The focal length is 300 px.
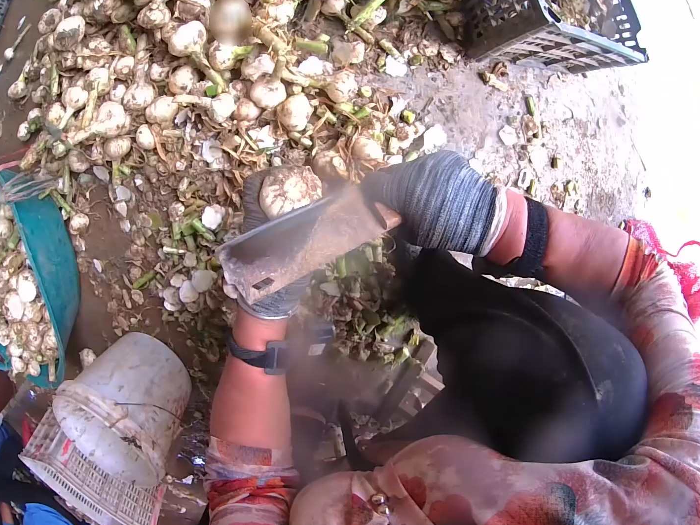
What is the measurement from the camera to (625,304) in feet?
0.641

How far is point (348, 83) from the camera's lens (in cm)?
38.4

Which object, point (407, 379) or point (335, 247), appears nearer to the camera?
point (335, 247)

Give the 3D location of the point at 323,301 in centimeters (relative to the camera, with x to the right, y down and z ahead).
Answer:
(-4.2, 6.3, 48.4)

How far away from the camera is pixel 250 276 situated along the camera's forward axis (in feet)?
0.710

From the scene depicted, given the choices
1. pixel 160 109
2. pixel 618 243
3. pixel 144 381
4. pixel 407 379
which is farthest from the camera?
pixel 407 379

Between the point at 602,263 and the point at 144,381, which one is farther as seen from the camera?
the point at 144,381

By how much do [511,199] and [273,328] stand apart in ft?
0.818

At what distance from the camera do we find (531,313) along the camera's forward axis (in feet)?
0.649

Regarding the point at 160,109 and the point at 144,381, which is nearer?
the point at 160,109

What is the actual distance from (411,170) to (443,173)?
28 millimetres

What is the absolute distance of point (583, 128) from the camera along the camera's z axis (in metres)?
0.475

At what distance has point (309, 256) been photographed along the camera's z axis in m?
0.234

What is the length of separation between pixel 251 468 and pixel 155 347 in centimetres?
41.8

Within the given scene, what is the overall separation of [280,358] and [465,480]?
20.3 cm

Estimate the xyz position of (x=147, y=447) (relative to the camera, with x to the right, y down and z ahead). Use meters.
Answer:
(-0.331, 0.300, 0.343)

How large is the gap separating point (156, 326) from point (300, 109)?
513 mm

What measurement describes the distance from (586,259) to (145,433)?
636 millimetres

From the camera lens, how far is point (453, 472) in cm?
15.3

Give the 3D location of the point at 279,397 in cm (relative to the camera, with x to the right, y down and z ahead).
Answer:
(-7.3, 13.9, 28.5)

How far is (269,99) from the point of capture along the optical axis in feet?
1.232

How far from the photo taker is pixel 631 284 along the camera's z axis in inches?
7.52

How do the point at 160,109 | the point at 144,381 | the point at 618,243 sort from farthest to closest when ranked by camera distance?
1. the point at 144,381
2. the point at 160,109
3. the point at 618,243
